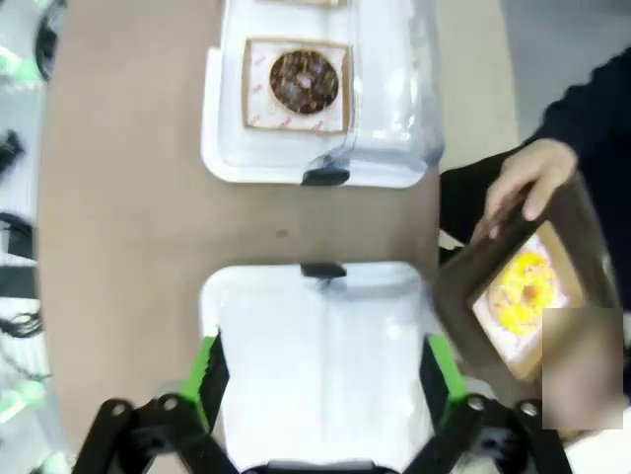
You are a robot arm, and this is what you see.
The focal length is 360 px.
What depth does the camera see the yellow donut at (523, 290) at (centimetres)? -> 35.9 centimeters
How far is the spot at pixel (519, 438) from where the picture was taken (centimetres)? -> 8.6 centimeters
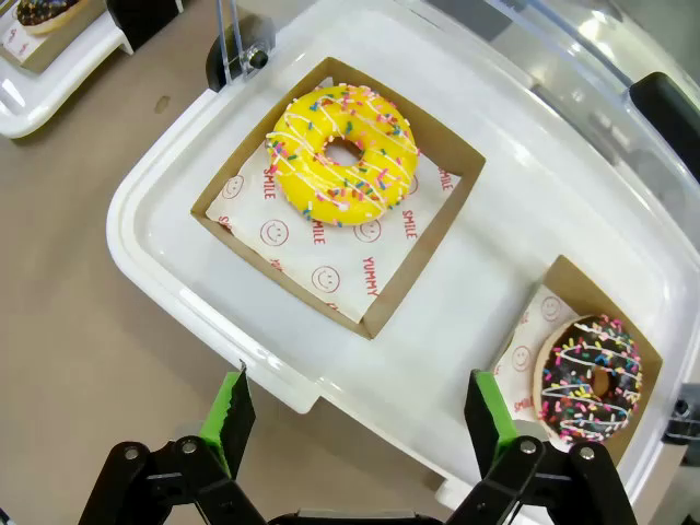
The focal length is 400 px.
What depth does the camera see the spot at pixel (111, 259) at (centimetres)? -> 23.8 centimeters
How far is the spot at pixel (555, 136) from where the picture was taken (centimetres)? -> 29.2 centimeters
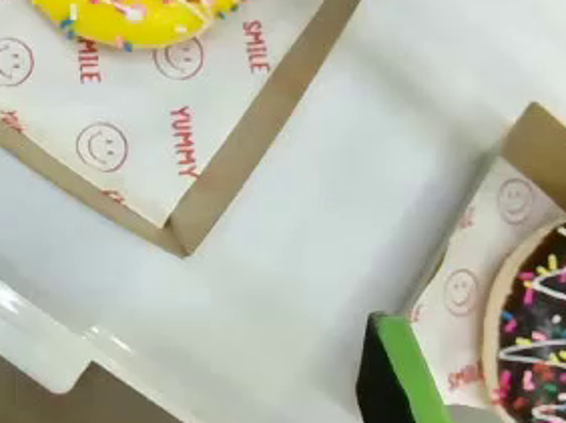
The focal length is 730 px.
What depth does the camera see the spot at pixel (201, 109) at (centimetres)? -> 25.4 centimeters
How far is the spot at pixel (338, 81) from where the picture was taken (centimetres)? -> 27.2 centimeters
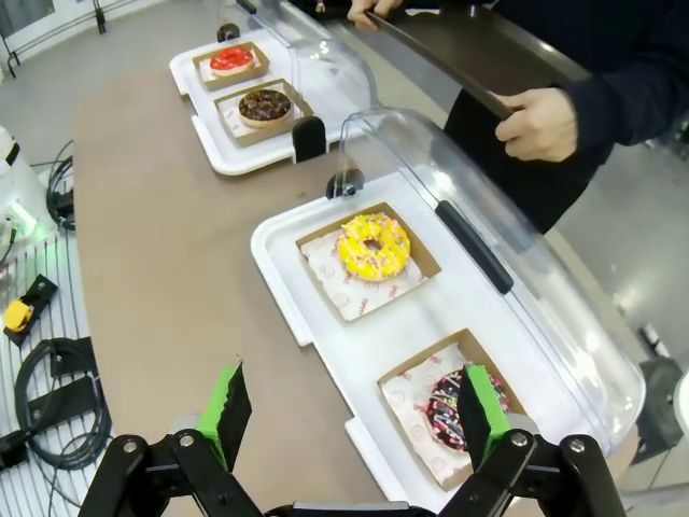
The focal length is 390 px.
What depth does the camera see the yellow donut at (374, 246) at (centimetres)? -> 51.0 centimeters
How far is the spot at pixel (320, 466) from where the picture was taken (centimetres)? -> 38.7 centimeters
